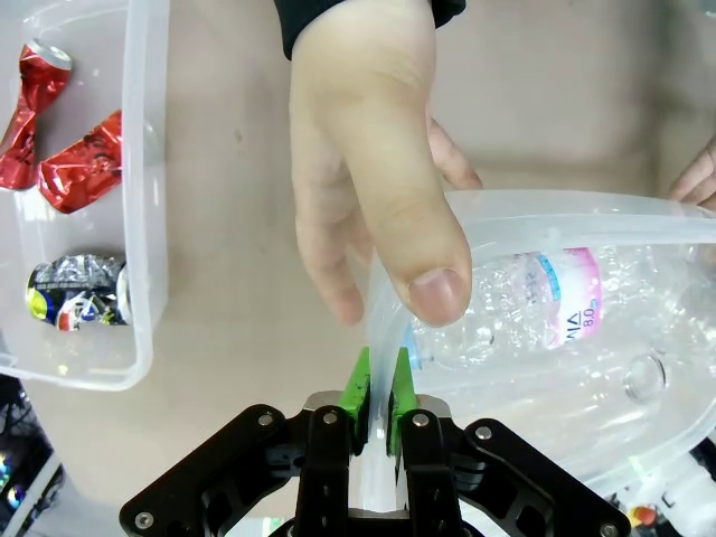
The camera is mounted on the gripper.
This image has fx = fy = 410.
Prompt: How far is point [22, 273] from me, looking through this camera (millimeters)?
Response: 312

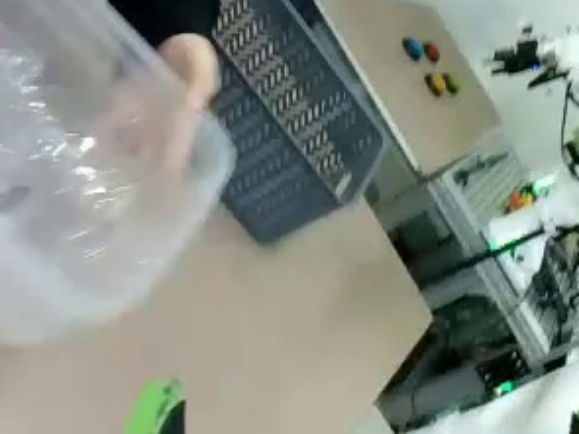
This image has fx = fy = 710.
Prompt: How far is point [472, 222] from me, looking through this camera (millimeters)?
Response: 1600

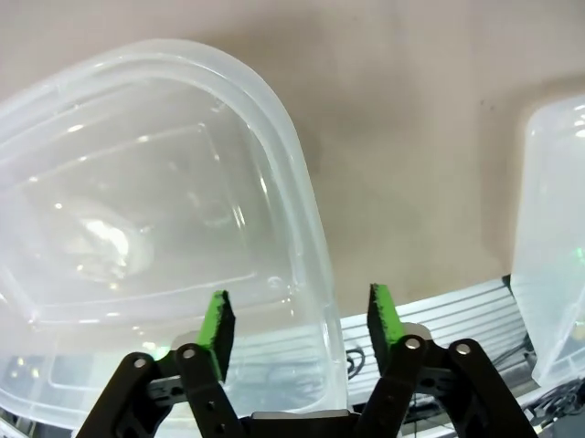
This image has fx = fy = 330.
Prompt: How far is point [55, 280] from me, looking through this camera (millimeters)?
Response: 221

